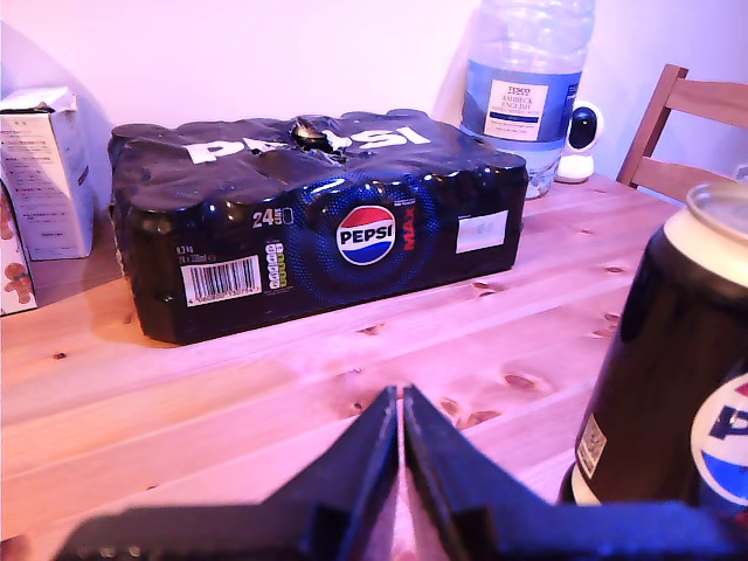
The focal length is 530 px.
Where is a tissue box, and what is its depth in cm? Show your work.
Position in the image: (44, 166)
Edge pixels: (30, 90), (62, 257)
Span in the image = sqrt((62 - 30)^2 + (257 - 90)^2) = 170 px
Physical span ≈ 16.2 cm
Depth = focal length * physical span / span in the image = 530 * 16.2 / 170 = 50.5 cm
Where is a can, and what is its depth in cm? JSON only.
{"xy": [663, 433], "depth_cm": 16.4}
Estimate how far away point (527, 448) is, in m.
0.37
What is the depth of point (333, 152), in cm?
54.4
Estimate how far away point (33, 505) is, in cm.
30.9
